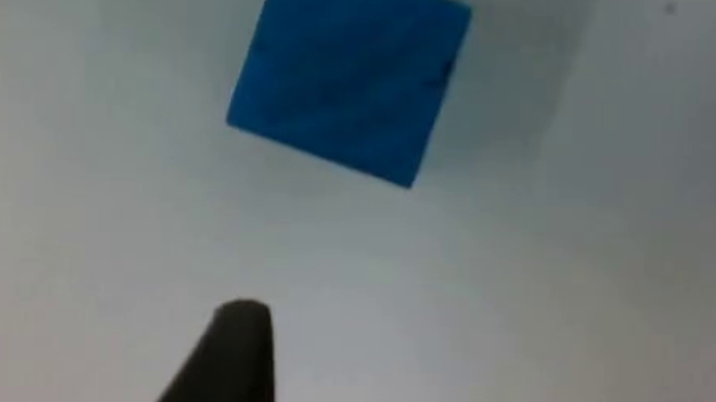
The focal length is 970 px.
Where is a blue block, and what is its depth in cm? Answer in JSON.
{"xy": [353, 53], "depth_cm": 23.7}
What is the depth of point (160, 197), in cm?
28.9
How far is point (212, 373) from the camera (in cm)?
9.7
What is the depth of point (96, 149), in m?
0.290
